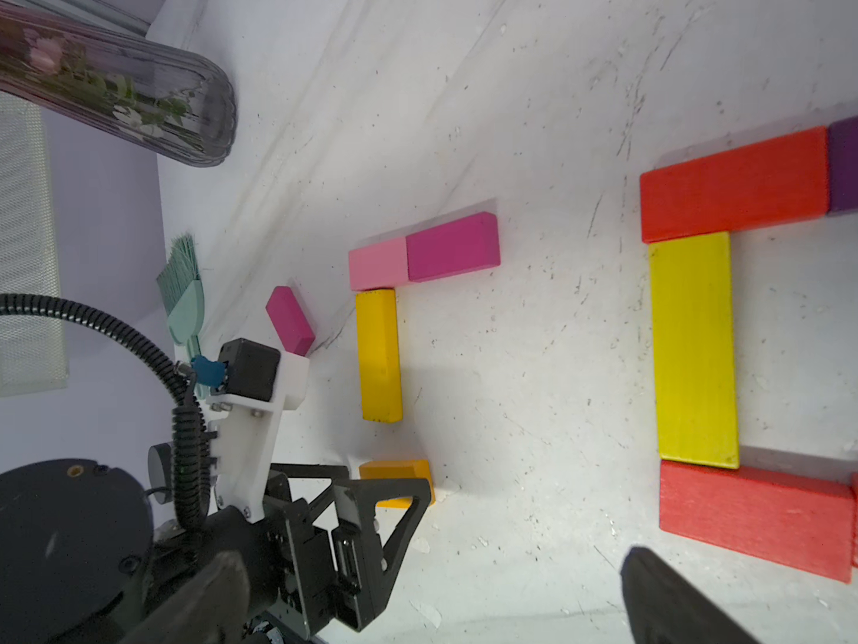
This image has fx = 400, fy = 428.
The red block at [776, 517] and the yellow block at [690, 263] are 98 mm apart.
Measured across, the red block at [776, 517] comes to 32 mm.
